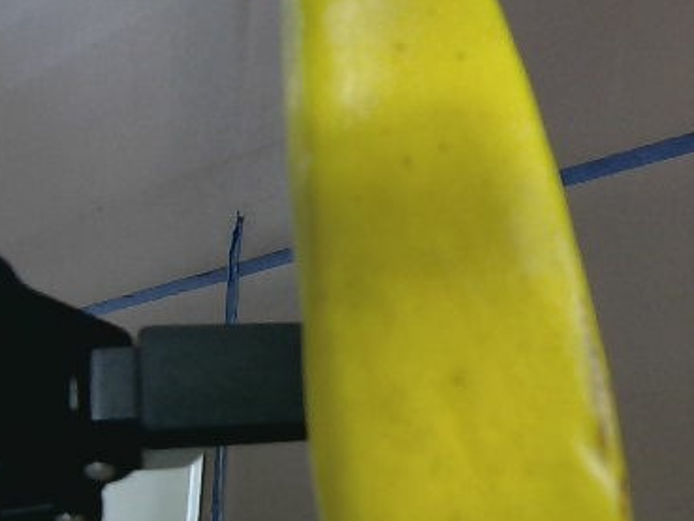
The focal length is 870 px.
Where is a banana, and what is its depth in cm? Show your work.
Location: (471, 473)
Edge pixels: (306, 401), (605, 363)
Span in the image = √((605 - 306)² + (401 - 363)²) = 301 px
Actual span ≈ 4.3 cm
Distance = focal length · actual span / span in the image = 870 · 4.3 / 301 = 12.4 cm
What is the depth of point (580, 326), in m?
0.123
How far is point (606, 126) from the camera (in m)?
0.421
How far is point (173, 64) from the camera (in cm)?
64.0
